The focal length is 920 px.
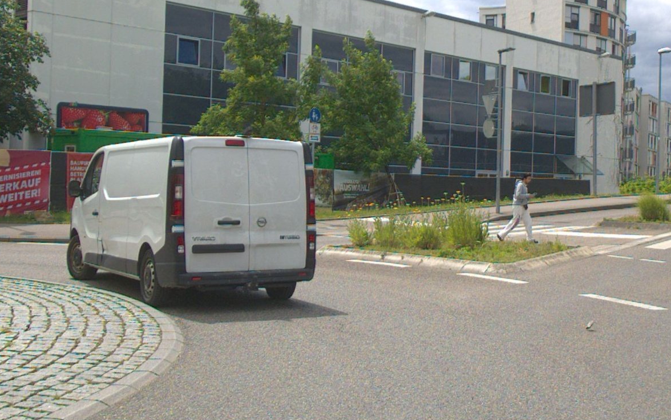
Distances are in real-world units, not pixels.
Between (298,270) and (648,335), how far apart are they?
12.9 ft

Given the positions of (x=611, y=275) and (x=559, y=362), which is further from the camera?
(x=611, y=275)

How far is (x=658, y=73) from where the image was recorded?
39633 mm

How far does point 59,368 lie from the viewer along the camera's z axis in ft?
23.2

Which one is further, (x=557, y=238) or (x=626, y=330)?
(x=557, y=238)

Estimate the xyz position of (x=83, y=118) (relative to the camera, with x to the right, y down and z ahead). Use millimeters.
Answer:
(-9588, -3354, 35683)

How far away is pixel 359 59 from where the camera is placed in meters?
38.6

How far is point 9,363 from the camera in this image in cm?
724

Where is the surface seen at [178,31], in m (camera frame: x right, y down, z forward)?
(-6.52, -7.07, 38.58)

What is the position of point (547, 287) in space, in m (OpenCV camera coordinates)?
(3.07, 1.07, 13.25)

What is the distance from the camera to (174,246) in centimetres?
1029

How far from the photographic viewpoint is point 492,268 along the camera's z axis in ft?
50.1

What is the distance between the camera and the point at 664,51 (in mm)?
39360

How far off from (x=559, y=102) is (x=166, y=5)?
29.3 metres

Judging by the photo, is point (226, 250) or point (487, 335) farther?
point (226, 250)

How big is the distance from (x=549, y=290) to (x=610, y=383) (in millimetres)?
5983

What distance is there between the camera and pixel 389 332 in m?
9.27

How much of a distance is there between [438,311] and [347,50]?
29033mm

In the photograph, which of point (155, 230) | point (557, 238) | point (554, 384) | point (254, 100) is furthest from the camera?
point (254, 100)

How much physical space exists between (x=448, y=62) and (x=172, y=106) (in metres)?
18.1

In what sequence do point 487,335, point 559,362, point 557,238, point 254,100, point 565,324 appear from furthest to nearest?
point 254,100 → point 557,238 → point 565,324 → point 487,335 → point 559,362

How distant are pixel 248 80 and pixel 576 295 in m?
20.9

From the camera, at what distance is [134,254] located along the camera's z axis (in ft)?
38.0
